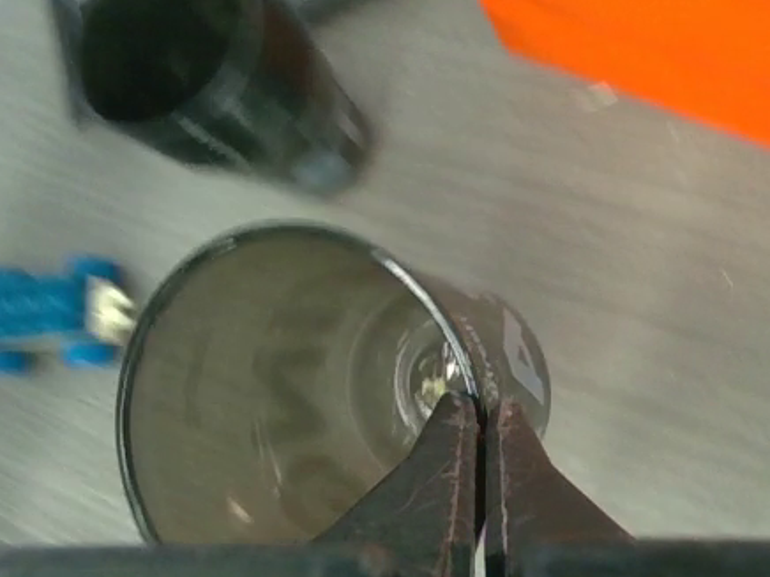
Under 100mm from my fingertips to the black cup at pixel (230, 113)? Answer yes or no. no
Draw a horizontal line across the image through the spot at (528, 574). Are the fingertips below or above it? above
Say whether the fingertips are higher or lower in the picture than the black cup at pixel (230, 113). lower
